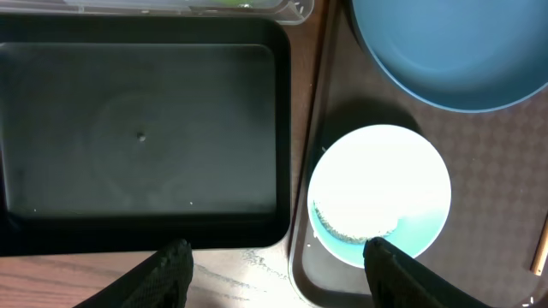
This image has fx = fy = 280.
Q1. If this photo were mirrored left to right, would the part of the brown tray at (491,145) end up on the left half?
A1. Yes.

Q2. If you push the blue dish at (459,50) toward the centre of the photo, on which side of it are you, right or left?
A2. Right.

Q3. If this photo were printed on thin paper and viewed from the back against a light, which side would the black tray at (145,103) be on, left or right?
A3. Right.

